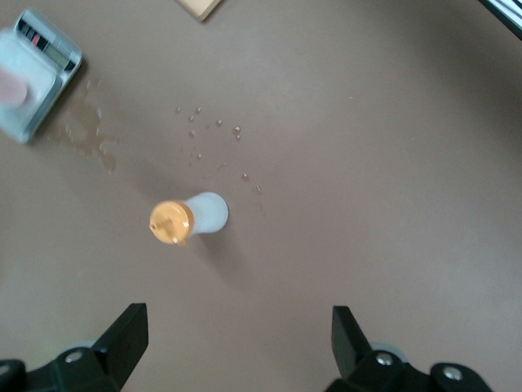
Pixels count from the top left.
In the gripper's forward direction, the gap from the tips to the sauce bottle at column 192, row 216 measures 25.2 centimetres.
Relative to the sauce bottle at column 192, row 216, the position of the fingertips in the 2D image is lower.
